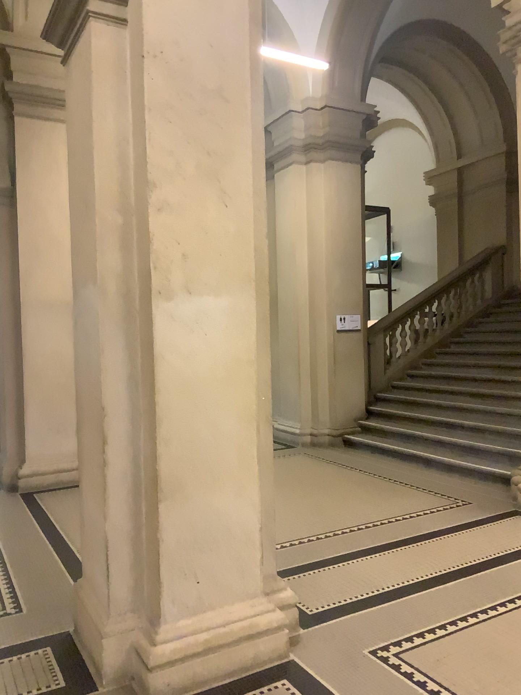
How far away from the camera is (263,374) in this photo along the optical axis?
3.03 meters

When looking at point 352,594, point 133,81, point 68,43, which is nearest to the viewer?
point 133,81

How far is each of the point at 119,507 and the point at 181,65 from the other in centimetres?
207

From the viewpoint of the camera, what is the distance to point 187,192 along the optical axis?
266cm

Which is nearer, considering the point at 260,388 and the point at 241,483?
the point at 241,483

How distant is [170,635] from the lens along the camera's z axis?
259 cm

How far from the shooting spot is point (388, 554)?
398 cm

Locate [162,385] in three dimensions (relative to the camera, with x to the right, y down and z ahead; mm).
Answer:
(-438, 207, 2625)

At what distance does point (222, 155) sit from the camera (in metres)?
2.75

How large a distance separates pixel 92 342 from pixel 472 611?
248 centimetres

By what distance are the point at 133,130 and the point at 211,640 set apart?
2336mm

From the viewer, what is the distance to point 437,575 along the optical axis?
142 inches

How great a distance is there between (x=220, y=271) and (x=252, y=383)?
1.93ft

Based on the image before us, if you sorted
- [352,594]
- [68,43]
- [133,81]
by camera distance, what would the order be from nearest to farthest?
[133,81]
[68,43]
[352,594]

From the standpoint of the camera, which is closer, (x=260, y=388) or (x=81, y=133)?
(x=81, y=133)

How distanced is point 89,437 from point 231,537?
823mm

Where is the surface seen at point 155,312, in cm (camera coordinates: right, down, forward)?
(-47, -12, 261)

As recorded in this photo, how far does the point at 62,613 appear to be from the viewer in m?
3.29

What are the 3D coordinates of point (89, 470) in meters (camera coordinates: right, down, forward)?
(-0.80, 0.61, 2.73)

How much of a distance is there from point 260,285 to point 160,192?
0.69 meters

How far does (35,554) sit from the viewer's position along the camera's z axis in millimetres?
4098

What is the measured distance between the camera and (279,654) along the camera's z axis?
2770 mm

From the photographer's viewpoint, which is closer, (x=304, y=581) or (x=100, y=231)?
(x=100, y=231)
